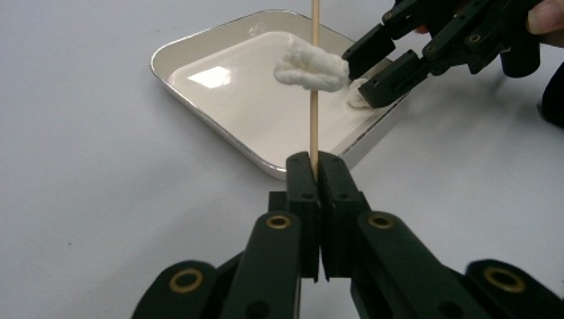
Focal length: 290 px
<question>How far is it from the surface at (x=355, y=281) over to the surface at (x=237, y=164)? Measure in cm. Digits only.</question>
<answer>11.1</answer>
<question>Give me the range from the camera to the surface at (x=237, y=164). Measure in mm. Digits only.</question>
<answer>171</answer>
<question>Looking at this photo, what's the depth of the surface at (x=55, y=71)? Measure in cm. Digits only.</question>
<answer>20.5</answer>
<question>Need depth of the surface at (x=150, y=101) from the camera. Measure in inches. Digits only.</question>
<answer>7.7</answer>
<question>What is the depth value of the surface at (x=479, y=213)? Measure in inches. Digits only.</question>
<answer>6.6</answer>
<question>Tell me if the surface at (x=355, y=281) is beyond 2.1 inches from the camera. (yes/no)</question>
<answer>Yes</answer>
